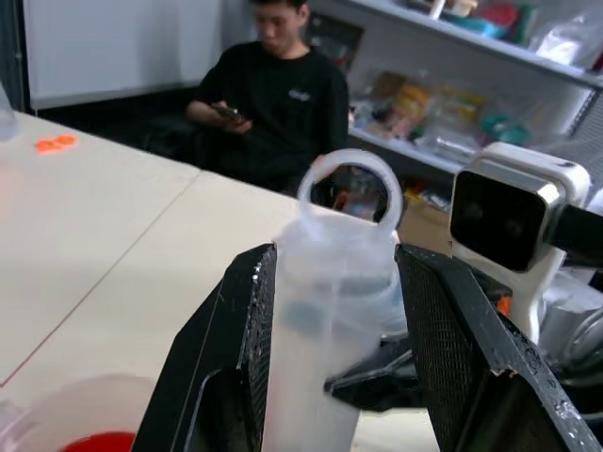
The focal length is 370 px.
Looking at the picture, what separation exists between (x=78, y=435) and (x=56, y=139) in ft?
1.88

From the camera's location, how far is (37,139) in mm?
607

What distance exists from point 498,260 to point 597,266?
0.03 metres

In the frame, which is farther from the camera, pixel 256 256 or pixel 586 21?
pixel 586 21

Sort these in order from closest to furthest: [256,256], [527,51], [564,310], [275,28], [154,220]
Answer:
[256,256] → [564,310] → [154,220] → [275,28] → [527,51]

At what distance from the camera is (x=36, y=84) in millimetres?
886

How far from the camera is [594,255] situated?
0.14 metres

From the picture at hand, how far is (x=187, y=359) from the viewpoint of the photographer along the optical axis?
0.204 feet

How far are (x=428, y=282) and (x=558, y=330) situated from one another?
181 millimetres

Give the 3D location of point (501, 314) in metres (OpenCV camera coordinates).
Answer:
(0.036, 0.016, 0.067)

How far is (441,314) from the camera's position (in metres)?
0.07

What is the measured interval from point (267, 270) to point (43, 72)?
108.3 cm

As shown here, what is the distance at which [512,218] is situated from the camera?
147 millimetres

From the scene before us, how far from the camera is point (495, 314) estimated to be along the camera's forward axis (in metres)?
0.07

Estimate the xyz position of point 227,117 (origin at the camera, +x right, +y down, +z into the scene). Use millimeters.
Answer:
(-206, -309, 1044)

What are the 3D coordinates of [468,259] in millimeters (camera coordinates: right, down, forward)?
(79, 15, 174)

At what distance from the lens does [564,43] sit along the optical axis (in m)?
1.29

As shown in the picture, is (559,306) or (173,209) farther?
(173,209)

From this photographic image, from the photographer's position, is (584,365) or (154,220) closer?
(584,365)

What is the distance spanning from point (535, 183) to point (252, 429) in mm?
134

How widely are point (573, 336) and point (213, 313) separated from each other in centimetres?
23.4

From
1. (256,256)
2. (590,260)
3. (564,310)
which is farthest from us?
(564,310)

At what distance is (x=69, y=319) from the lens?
34.8 cm
